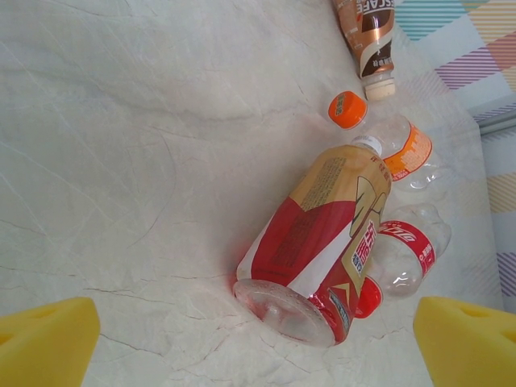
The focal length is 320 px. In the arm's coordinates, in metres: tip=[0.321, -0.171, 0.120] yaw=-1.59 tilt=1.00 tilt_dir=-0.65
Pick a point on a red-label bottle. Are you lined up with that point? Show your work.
Red-label bottle: pixel (318, 251)
Going straight down, the gripper lands at: (125, 304)
Error right in the image ~ 0.078 m
Error up in the image ~ 0.026 m
Image right, in the arm's axes = (cos(yaw), sin(yaw)) = (cos(-1.59), sin(-1.59)) = (-0.019, -1.000)
Image up, in the arm's axes = (-sin(yaw), cos(yaw)) = (1.000, -0.019)
Move = error right * image right + error up * image up = 0.078 * (-0.019, -1.000) + 0.026 * (1.000, -0.019) = (0.025, -0.078) m
Target = tip + move = (0.321, -0.171) + (0.025, -0.078) = (0.346, -0.249) m
Length of the move = sqrt(0.025**2 + (-0.078)**2) = 0.082 m
Lined up (within 0.02 m)? 0.082 >= 0.02, so no
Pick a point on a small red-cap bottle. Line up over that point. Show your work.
Small red-cap bottle: pixel (408, 251)
Going straight down, the gripper lands at: (125, 304)
Error right in the image ~ 0.202 m
Error up in the image ~ 0.036 m
Image right, in the arm's axes = (cos(yaw), sin(yaw)) = (cos(-1.59), sin(-1.59)) = (-0.019, -1.000)
Image up, in the arm's axes = (-sin(yaw), cos(yaw)) = (1.000, -0.019)
Move = error right * image right + error up * image up = 0.202 * (-0.019, -1.000) + 0.036 * (1.000, -0.019) = (0.032, -0.203) m
Target = tip + move = (0.321, -0.171) + (0.032, -0.203) = (0.353, -0.374) m
Length of the move = sqrt(0.032**2 + (-0.203)**2) = 0.206 m
Lined up to begin with (within 0.02 m)? 0.206 >= 0.02, so no
